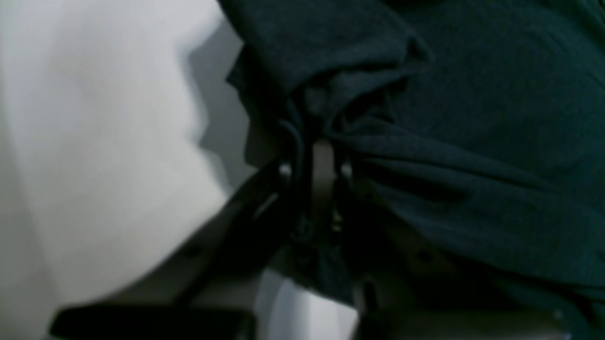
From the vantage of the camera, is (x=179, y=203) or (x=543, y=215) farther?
(x=543, y=215)

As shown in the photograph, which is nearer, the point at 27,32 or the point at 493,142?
the point at 27,32

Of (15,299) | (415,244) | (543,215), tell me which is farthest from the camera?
(543,215)

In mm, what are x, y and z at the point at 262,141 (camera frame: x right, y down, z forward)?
(-21, -14, 116)

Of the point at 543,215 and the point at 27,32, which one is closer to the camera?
the point at 27,32

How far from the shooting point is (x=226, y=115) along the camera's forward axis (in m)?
0.112

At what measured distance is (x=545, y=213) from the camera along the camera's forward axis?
0.143 meters

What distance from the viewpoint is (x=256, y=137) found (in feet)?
0.379

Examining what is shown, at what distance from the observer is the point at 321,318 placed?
0.119 m

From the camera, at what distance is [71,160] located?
0.095m

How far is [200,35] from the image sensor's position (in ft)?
0.366

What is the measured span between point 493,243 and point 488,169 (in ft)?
0.132

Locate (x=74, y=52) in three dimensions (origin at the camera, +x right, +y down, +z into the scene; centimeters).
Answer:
(-9.0, -4.7, 9.8)

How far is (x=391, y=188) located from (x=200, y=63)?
105mm

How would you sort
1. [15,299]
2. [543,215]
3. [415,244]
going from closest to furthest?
[415,244]
[15,299]
[543,215]

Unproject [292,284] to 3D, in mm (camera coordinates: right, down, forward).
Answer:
(-7, 50, 114)

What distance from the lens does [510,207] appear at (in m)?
0.139

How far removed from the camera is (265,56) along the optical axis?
107mm

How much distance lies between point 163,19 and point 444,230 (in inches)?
6.41

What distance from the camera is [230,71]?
0.112 m

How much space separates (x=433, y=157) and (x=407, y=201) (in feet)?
0.083

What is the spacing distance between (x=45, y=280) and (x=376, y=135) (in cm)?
14.4

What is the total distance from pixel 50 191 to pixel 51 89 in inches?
1.51
